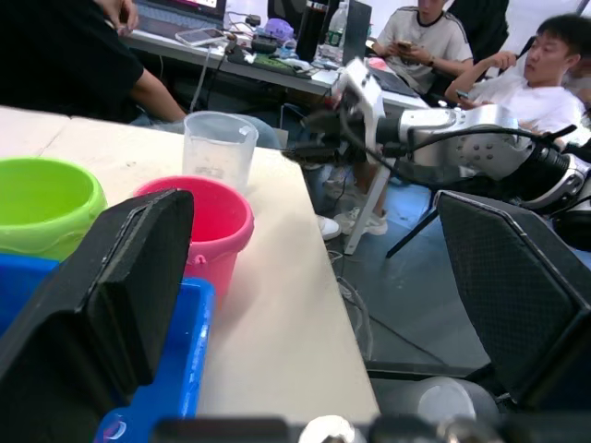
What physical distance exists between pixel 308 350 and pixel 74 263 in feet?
0.992

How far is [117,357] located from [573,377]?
0.077m

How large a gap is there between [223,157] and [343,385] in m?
0.272

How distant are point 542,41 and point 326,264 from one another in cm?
120.9

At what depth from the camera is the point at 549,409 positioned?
0.207 feet

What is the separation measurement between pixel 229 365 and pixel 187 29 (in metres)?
1.153

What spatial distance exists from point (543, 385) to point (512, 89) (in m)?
1.509

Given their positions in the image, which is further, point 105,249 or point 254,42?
point 254,42

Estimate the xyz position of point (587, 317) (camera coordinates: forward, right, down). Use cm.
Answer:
(5.5, 4.5, 1.5)

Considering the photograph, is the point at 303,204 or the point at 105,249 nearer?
the point at 105,249

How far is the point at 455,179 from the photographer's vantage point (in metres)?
0.392

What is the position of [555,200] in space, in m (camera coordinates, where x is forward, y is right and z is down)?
(0.346, 0.252, -0.020)

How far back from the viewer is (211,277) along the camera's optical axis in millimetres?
301

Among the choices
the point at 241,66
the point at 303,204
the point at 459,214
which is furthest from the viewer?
the point at 241,66

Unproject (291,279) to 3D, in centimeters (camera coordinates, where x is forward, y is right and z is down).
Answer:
(40.9, -0.4, 6.5)

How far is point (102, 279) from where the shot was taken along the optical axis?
57 millimetres

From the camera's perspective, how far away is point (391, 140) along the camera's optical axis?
1.245 ft

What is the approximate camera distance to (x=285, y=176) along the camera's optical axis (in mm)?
600

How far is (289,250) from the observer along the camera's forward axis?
44.5cm

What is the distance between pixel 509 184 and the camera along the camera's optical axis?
363mm

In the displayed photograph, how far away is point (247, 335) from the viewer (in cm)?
33.3

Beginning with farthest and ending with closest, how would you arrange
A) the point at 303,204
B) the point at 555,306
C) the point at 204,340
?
the point at 303,204, the point at 204,340, the point at 555,306
